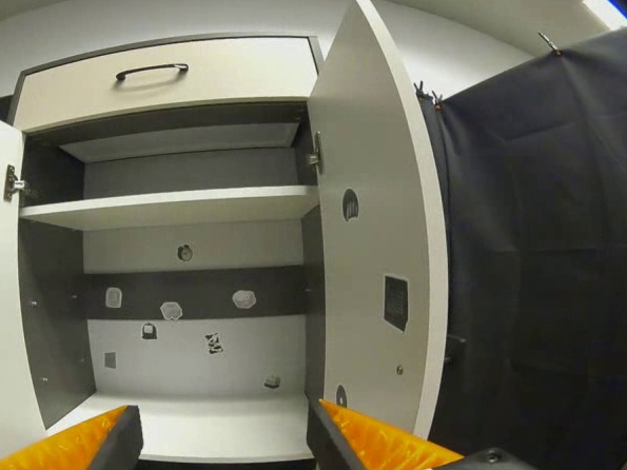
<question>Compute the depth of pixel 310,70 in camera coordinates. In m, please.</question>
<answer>0.234 m.</answer>
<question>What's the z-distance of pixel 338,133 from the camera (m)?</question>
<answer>0.171 m.</answer>
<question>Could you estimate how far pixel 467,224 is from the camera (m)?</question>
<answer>0.582 m.</answer>
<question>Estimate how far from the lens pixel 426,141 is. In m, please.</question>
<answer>0.099 m.</answer>
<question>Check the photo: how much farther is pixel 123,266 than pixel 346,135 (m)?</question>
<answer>0.163 m.</answer>
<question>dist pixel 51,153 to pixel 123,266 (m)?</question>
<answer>0.161 m.</answer>
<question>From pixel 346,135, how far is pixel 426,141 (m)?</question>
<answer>0.067 m.</answer>
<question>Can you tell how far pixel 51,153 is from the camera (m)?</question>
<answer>0.233 m.</answer>
